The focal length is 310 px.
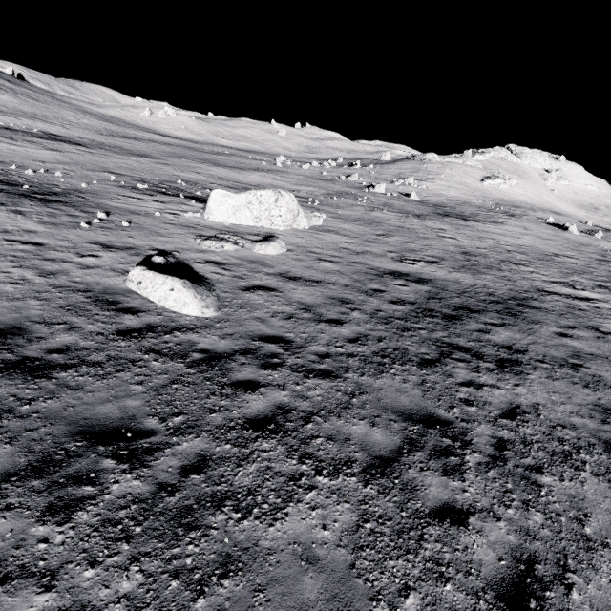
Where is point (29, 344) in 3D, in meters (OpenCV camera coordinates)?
(-5.71, 0.80, 6.31)

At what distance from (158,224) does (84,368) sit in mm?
10615

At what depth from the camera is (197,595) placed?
326 centimetres

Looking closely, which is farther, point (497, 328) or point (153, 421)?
point (497, 328)

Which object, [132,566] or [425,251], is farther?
[425,251]

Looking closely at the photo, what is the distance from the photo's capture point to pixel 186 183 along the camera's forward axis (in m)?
25.8

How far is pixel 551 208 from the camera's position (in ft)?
261

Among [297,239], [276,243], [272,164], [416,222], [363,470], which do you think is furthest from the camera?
[272,164]

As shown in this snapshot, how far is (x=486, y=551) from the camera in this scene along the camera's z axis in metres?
4.25

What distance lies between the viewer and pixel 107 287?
8.95 metres

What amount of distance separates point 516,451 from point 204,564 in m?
6.00

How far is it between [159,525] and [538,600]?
15.8ft

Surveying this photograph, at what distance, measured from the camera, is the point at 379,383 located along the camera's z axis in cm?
724

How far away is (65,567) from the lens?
3264 mm

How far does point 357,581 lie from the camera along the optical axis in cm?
364

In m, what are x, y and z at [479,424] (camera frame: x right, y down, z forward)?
(3.78, 2.58, 6.63)

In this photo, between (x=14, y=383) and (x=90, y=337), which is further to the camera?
(x=90, y=337)

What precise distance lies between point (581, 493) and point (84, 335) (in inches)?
409

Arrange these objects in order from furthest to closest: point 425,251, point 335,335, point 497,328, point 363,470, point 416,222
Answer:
point 416,222 → point 425,251 → point 497,328 → point 335,335 → point 363,470

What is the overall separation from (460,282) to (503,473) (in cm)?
1285

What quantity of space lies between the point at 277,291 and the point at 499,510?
8185mm

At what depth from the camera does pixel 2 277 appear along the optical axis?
8422 millimetres

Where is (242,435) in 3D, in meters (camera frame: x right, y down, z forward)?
(-1.07, 2.22, 5.21)
